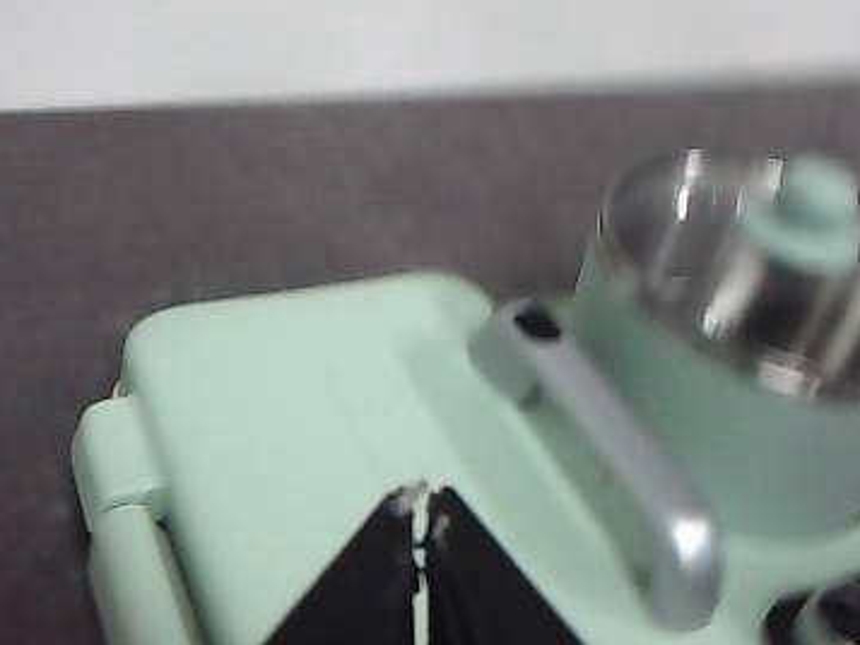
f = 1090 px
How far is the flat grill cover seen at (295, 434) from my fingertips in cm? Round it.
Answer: 29 centimeters
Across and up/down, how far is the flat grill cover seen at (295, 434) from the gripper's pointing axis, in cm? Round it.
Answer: left: 5 centimeters, down: 13 centimeters
